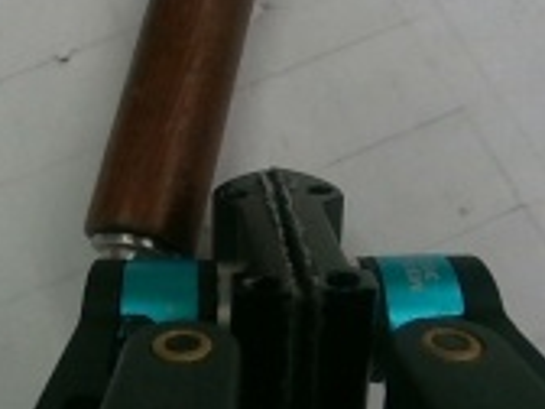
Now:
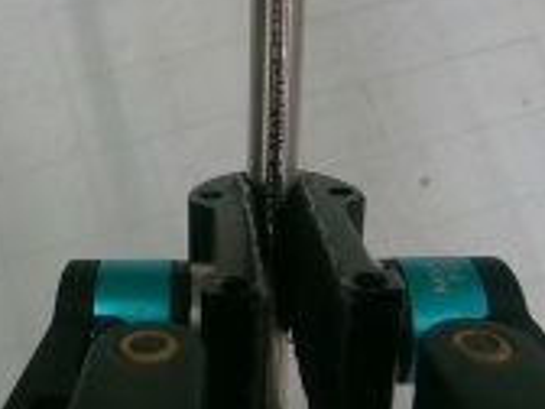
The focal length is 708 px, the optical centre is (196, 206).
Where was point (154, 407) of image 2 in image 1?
on the gripper
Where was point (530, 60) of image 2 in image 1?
[461, 143]
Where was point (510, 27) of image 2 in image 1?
[425, 99]
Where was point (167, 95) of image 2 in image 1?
out of view
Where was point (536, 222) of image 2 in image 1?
hidden
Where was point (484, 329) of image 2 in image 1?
on the gripper
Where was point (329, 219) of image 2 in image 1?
on the gripper
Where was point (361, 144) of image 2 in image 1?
hidden
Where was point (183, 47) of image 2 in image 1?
out of view
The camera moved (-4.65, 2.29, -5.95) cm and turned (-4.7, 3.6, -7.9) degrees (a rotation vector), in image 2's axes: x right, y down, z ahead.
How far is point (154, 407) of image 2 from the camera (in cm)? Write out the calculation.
Same point in image 1: it moves with the camera, so can't triangulate
Depth by eye ~ 6.0 cm
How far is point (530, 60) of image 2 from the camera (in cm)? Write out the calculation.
Same point in image 1: (461, 143)
Lens distortion: small
Corrected for the turn = (461, 143) rotated by (4.7, -3.6, 7.9) degrees = (423, 120)
Parallax in x = 423 - 530 = -107 px
Pixels from centre = 423 - 196 = 227 px
Depth = (focal length * move right - pixels from centre * move ahead) / parallax = (708 * (-4.65) - 227 * (-5.95)) / (-107) = (-3292.2 - (-1350.65)) / (-107) = -1941.55 / (-107) = 18.1 cm
